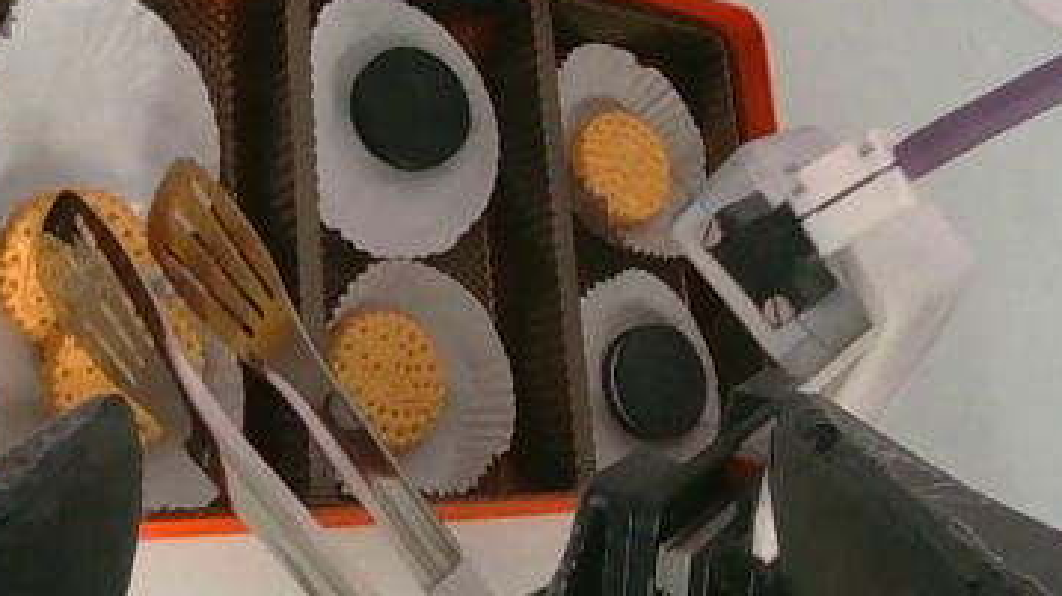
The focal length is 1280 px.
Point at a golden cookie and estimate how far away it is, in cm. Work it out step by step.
Position in the image: (384, 360)
Edges: (352, 315), (434, 425)
Size in the image = √((434 - 352)² + (425 - 315)²) = 137 px
Physical size ≈ 4.8 cm
Depth = focal length × physical size / size in the image = 1280 × 4.8 / 137 = 44.8 cm
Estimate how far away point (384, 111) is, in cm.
46.1
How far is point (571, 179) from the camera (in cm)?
48.9
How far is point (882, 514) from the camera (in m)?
0.109
